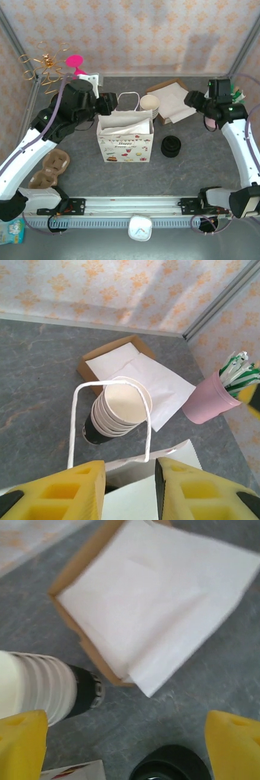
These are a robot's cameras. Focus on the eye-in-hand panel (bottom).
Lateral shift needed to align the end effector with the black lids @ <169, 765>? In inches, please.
Laterally, the black lids @ <169, 765> lies away from the gripper tips by 1.8 in to the right.
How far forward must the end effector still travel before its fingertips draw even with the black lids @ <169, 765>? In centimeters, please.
The black lids @ <169, 765> lies ahead of the gripper tips, along the gripper axis, by 9.9 cm.
